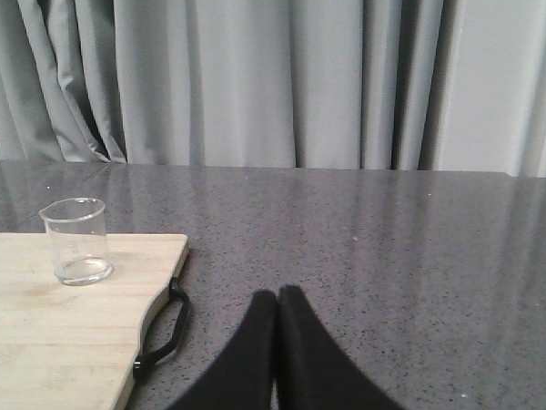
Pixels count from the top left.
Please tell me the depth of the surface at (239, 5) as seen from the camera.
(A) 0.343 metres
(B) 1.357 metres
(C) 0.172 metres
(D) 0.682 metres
D
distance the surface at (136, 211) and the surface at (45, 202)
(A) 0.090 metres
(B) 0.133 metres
B
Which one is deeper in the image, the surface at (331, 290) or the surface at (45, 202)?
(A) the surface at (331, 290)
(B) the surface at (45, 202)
B
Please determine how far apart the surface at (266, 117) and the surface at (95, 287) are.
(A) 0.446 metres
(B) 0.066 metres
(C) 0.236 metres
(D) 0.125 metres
A
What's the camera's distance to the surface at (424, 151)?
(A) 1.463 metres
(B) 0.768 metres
B
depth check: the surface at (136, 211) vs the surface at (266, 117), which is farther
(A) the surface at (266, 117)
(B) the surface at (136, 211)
A
